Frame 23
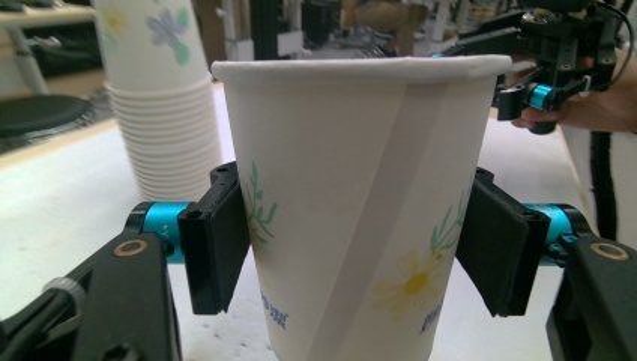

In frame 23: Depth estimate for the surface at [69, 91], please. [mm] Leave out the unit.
2201

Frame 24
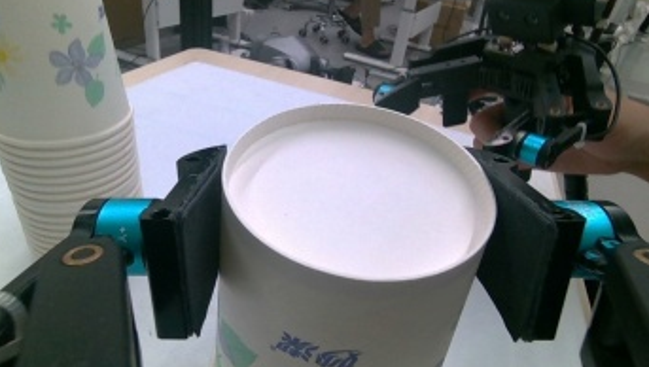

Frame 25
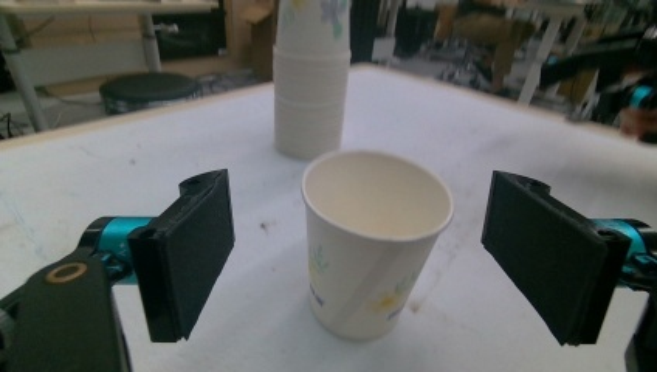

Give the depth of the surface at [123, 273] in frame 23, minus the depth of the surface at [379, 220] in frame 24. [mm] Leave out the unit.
-24

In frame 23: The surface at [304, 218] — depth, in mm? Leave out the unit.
71

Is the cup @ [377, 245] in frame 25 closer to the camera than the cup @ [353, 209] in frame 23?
no

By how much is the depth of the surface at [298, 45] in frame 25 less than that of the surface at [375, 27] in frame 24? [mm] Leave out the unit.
2789

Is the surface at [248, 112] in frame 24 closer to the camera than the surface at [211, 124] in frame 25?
no

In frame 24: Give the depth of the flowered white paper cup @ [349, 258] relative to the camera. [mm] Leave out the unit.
75

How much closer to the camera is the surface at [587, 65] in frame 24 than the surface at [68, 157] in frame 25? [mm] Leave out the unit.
73

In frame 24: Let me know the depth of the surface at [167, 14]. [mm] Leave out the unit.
2084

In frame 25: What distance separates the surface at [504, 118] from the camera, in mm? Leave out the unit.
516

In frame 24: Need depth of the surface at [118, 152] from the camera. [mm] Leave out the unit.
229

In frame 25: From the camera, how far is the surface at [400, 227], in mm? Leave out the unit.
180

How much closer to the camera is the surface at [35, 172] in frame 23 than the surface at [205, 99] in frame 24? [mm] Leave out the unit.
195

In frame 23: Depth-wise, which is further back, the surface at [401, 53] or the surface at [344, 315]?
surface at [401, 53]

